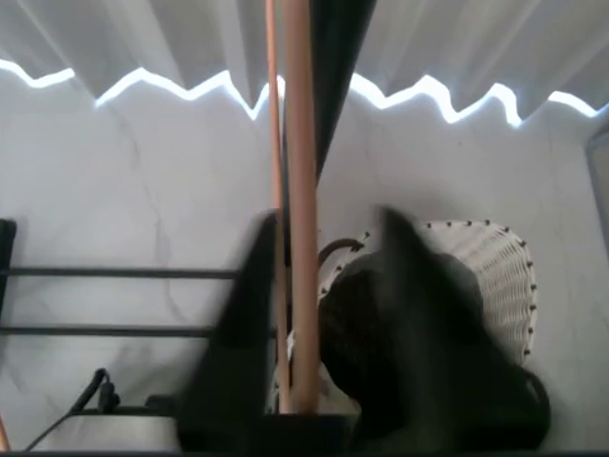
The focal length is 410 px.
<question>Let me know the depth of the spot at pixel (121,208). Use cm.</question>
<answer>106.3 cm</answer>
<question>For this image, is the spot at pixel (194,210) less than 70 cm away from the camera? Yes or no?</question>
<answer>no</answer>
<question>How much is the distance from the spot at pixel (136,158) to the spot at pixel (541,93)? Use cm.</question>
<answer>109.6 cm</answer>
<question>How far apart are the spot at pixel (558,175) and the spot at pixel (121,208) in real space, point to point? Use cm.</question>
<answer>120.7 cm</answer>
